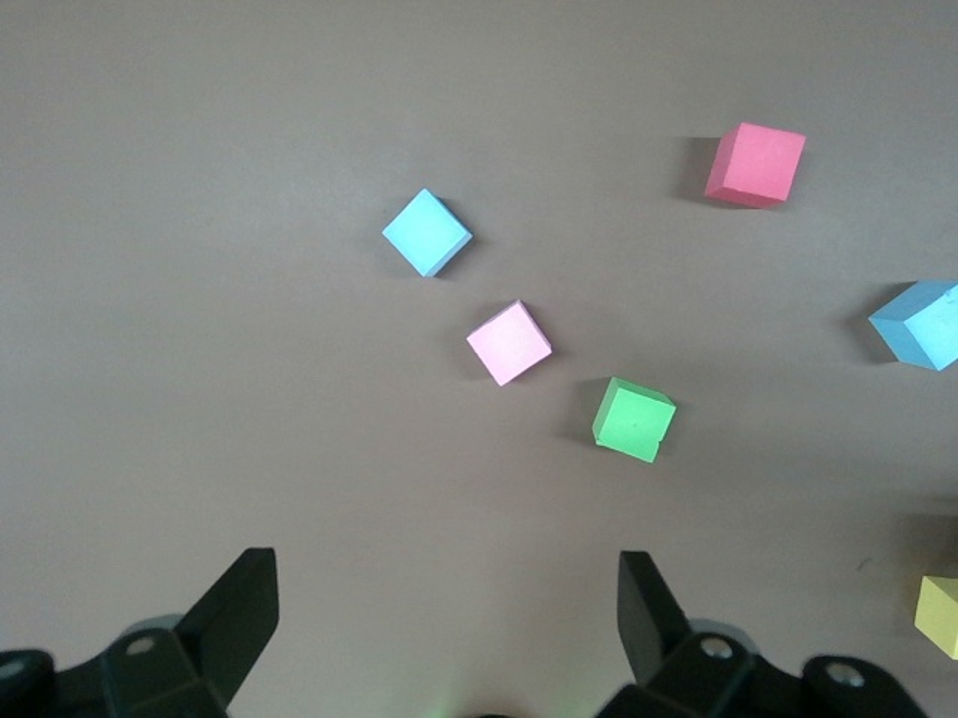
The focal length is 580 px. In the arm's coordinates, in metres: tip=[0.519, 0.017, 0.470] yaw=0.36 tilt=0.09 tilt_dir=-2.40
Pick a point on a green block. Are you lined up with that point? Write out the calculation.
Green block: pixel (633, 418)
Where the gripper would land: (507, 377)
Offset right in the picture ≈ 0.124 m
Offset up in the picture ≈ -0.041 m
Picture right, in the arm's axes = (cos(yaw), sin(yaw)) = (cos(0.36), sin(0.36)) = (0.936, 0.352)
Picture up, in the arm's axes = (-sin(yaw), cos(yaw)) = (-0.352, 0.936)
Move = offset right * picture right + offset up * picture up = 0.124 * (0.936, 0.352) + (-0.041) * (-0.352, 0.936) = (0.130, 0.005) m
Goal = tip + move = (0.519, 0.017) + (0.130, 0.005) = (0.649, 0.022) m
Distance to move = sqrt(0.130^2 + 0.005^2) = 0.130 m
Lined up (within 0.02 m)? 0.130 >= 0.02, so no
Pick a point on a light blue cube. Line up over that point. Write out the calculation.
Light blue cube: pixel (427, 235)
Where the gripper would land: (507, 377)
Offset right in the picture ≈ -0.075 m
Offset up in the picture ≈ 0.139 m
Picture right, in the arm's axes = (cos(yaw), sin(yaw)) = (cos(0.36), sin(0.36)) = (0.936, 0.352)
Picture up, in the arm's axes = (-sin(yaw), cos(yaw)) = (-0.352, 0.936)
Move = offset right * picture right + offset up * picture up = -0.075 * (0.936, 0.352) + 0.139 * (-0.352, 0.936) = (-0.119, 0.104) m
Goal = tip + move = (0.519, 0.017) + (-0.119, 0.104) = (0.400, 0.121) m
Distance to move = sqrt((-0.119)^2 + 0.104^2) = 0.158 m
Lined up already (within 0.02 m)? 0.158 >= 0.02, so no
